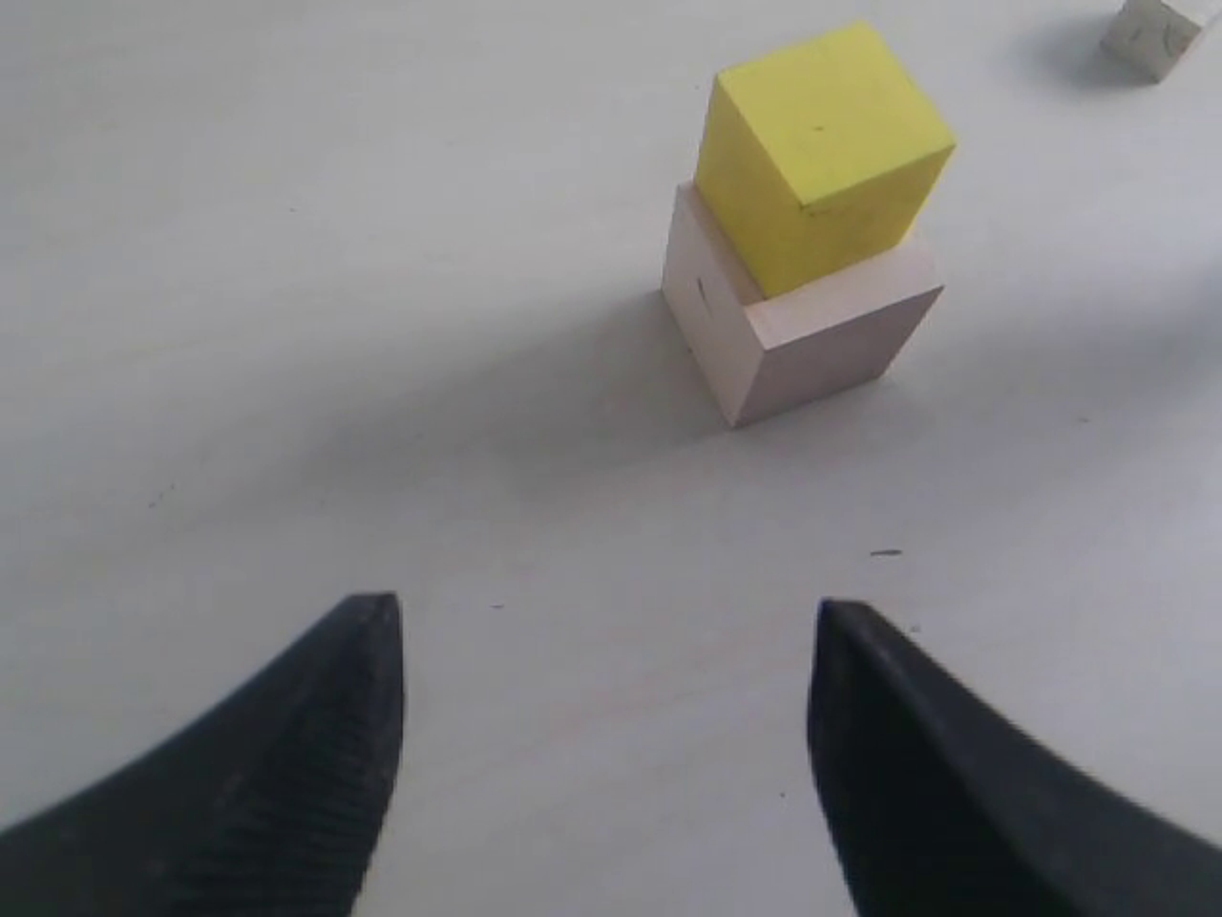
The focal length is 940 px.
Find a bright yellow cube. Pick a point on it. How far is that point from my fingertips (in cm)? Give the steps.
Where the fingertips would meet: pixel (619, 667), depth ≈ 12.0 cm
Bright yellow cube: pixel (825, 148), depth ≈ 30.7 cm
Forward = object depth − fingertip depth = 30.7 − 12.0 = 18.7 cm
Right of the fingertips ≈ 7.0 cm
Down from the fingertips ≈ -11.9 cm
Straight-line distance = √(forward² + right² + down²) = √(18.7² + 7.0² + (-11.9)²) = 23.2 cm
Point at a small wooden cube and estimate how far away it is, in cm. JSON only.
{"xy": [804, 344], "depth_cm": 35.6}
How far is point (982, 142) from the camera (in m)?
0.488
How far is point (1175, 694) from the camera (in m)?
0.376
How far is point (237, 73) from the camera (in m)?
0.488
